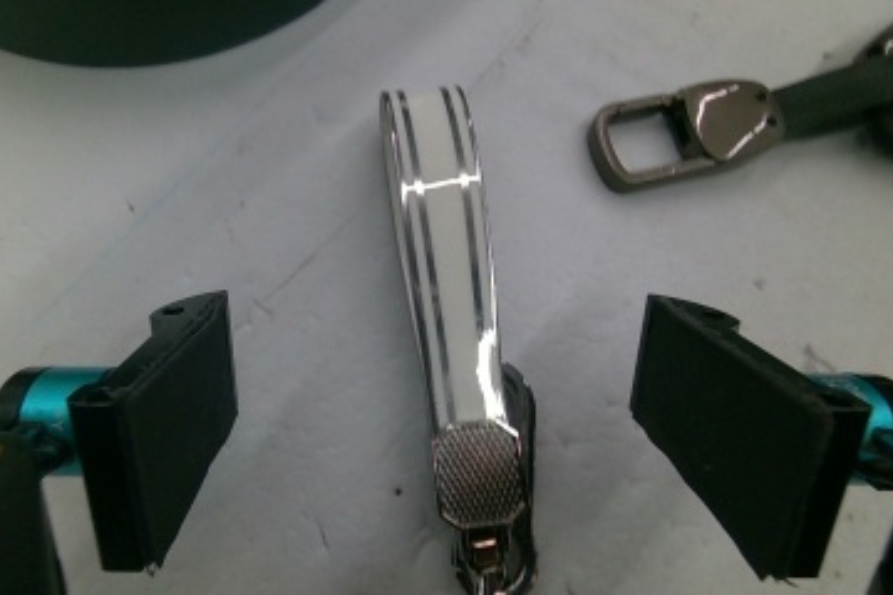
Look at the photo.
Q: What's your best estimate of how long the small knurled metal clasp near 723,117 is? (in m) Tell me briefly.
A: It's about 0.043 metres long.
Q: Estimate the small knurled metal clasp near 723,117's real width, not how big it looks in the image. (in m) Tell me briefly.
A: Around 0.020 metres, I'd say.
Q: Between the small knurled metal clasp near 723,117 and the clip near 482,405, how far is it? (in m) Tell me briefly.
A: That's roughly 0.089 metres.
Q: depth from camera for the small knurled metal clasp near 723,117
(in m) Tell me briefly.
A: The small knurled metal clasp near 723,117 sits about 0.123 metres away.
